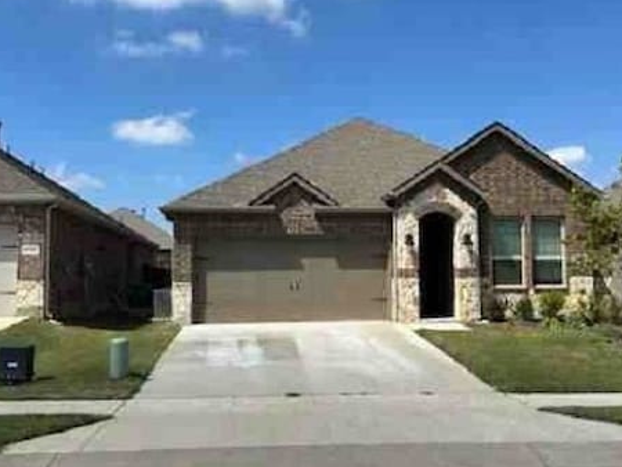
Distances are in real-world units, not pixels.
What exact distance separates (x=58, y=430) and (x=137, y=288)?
1075 inches

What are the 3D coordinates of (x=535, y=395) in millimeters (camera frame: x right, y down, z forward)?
(3530, 2554, 15481)

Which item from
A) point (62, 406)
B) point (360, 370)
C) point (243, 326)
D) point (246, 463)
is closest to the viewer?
point (246, 463)

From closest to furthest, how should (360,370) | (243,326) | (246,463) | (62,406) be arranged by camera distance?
(246,463) < (62,406) < (360,370) < (243,326)

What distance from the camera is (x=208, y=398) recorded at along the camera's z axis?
15.3 meters

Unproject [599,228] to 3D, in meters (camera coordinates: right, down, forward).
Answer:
(6.57, -0.11, 22.44)

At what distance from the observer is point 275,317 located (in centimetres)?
2792

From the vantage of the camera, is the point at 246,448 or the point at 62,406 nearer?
the point at 246,448

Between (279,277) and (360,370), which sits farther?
(279,277)

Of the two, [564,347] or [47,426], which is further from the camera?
[564,347]

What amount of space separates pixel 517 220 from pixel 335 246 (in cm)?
530

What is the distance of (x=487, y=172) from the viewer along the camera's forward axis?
2838 centimetres

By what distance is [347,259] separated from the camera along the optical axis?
28.2 metres

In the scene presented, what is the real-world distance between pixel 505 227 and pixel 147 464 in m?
19.3

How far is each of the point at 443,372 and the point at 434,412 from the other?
4299 millimetres

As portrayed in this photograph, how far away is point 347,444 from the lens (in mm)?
11694

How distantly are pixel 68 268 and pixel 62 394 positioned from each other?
535 inches

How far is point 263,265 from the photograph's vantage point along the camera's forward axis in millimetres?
28012

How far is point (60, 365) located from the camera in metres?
19.1

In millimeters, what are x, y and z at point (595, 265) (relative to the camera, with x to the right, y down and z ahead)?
(6528, 745, 22614)

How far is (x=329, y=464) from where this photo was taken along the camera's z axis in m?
10.6

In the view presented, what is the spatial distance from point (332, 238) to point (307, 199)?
130 centimetres

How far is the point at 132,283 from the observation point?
42.2 m
